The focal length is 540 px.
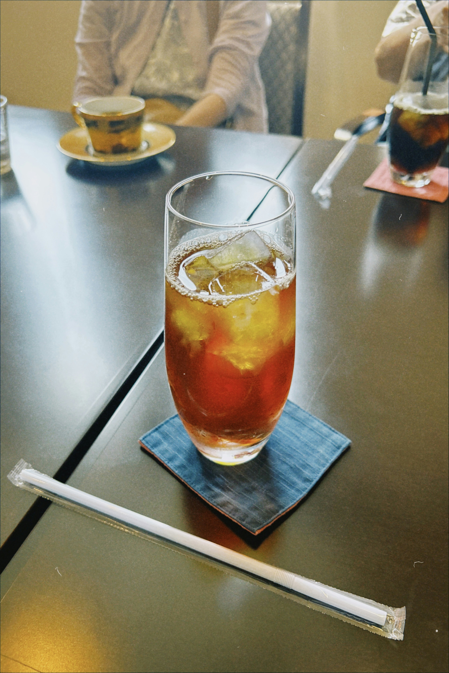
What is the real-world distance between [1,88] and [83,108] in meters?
1.68

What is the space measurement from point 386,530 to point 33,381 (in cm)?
33

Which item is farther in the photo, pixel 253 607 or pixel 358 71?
pixel 358 71

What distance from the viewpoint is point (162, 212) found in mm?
793

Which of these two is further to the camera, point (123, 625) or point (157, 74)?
point (157, 74)

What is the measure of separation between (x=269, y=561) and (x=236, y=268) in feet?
0.65

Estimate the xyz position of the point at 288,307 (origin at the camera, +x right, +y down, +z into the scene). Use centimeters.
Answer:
(4, -2, 37)

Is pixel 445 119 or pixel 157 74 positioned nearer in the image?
pixel 445 119

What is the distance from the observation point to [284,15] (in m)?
1.81

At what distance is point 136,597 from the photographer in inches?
13.6

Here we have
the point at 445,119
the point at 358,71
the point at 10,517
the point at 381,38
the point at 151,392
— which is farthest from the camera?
the point at 358,71

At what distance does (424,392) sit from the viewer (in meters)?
0.49

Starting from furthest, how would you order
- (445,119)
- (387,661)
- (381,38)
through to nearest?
1. (381,38)
2. (445,119)
3. (387,661)

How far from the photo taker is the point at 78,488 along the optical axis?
41 cm

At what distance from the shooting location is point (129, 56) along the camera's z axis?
1.71m

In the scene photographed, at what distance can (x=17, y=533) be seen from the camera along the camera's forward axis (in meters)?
0.38

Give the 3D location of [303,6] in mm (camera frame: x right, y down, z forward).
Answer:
(257, -1074, 1758)

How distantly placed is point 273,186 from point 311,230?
15.2 inches

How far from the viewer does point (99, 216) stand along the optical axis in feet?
2.60

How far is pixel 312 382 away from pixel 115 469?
20 centimetres

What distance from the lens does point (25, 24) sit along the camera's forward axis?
95.1 inches

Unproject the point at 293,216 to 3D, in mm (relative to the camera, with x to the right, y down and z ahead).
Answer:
(46, -80, 362)

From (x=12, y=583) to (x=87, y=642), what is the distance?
0.07 m
